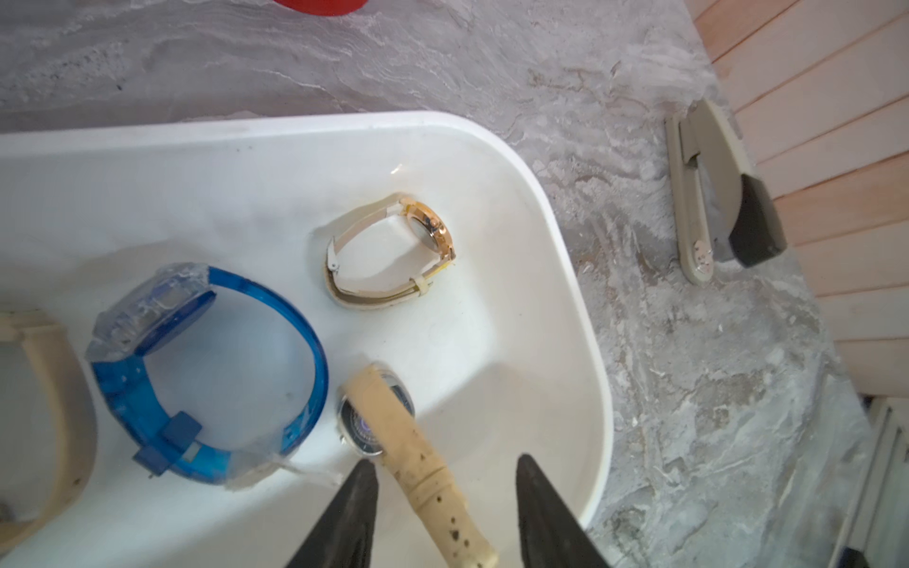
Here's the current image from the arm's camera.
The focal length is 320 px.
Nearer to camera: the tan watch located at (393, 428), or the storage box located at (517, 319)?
the tan watch

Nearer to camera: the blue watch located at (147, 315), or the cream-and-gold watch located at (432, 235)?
the blue watch

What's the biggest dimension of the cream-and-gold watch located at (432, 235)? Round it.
about 6 cm

